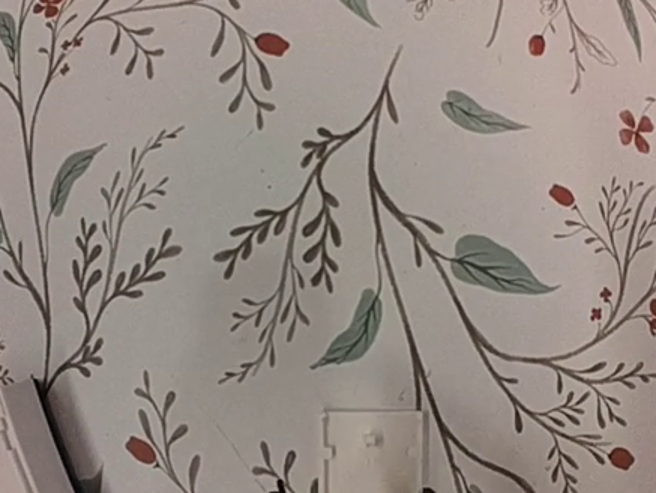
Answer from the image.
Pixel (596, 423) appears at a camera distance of 0.132 metres.
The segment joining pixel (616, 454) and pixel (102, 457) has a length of 0.160 metres.
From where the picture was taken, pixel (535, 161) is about 0.142 metres away.
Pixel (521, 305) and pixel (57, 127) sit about 0.160 metres from each other.
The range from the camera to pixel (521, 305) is 0.138 metres.
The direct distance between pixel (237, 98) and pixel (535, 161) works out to 0.092 metres.
